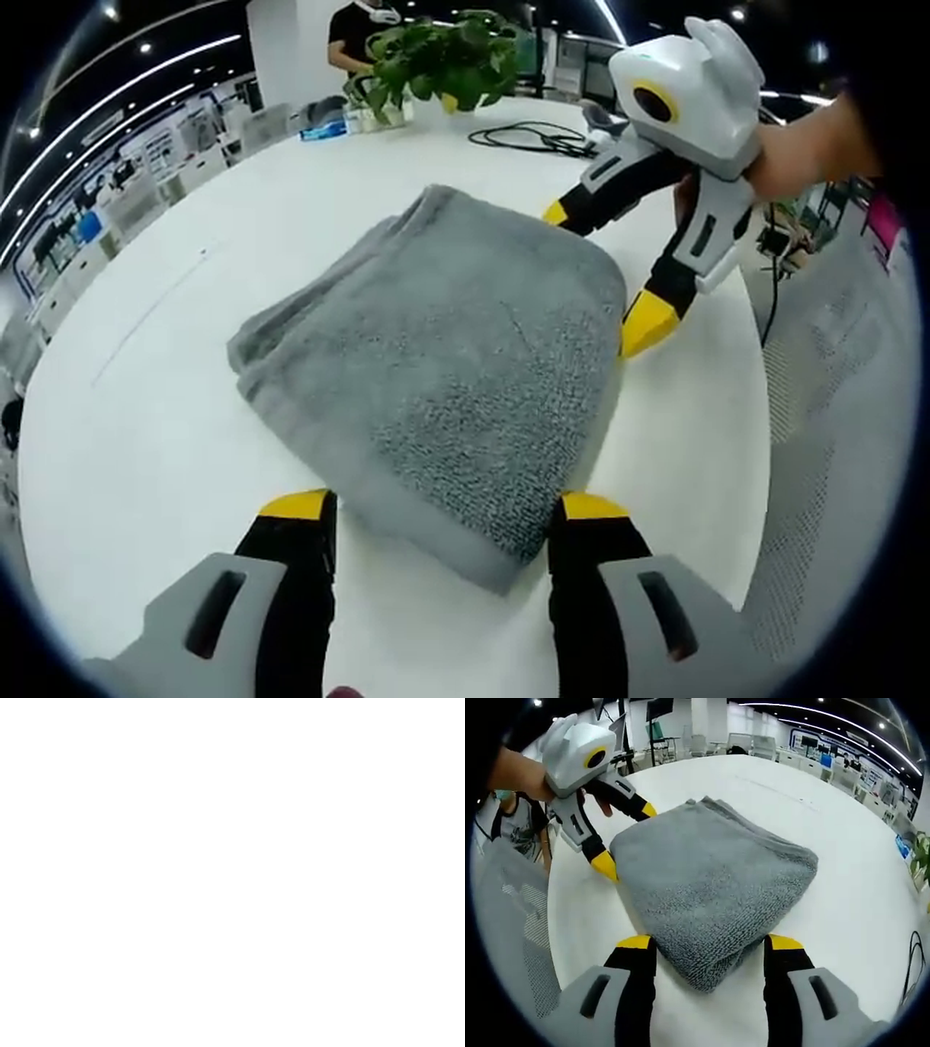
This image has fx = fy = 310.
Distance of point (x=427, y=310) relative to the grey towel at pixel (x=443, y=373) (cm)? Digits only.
3.9
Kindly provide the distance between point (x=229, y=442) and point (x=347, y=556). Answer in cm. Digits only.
9.9
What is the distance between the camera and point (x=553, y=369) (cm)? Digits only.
13.3
